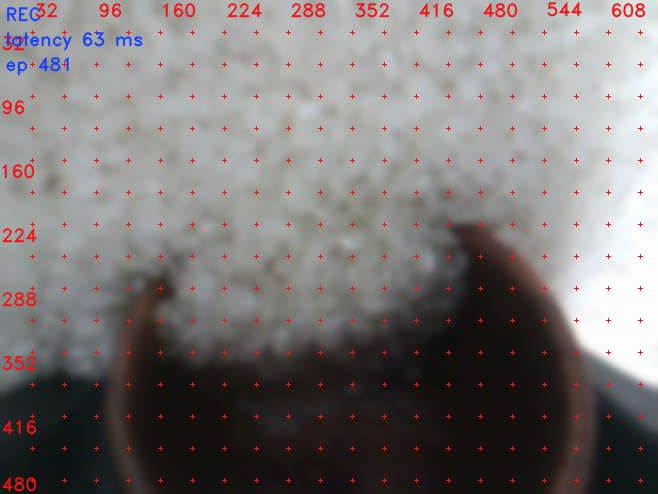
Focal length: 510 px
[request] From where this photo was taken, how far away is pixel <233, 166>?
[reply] roughly 0.081 metres
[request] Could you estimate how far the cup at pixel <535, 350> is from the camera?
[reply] roughly 0.084 metres
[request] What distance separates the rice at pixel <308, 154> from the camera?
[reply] roughly 0.083 metres
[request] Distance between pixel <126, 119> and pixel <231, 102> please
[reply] roughly 0.016 metres
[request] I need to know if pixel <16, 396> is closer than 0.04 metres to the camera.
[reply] no
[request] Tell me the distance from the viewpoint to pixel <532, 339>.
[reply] roughly 0.084 metres
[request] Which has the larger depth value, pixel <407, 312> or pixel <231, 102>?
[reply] pixel <407, 312>
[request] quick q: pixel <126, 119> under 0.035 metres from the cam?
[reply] no
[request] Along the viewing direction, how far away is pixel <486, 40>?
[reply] roughly 0.085 metres
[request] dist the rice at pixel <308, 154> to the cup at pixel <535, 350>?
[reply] roughly 0.049 metres
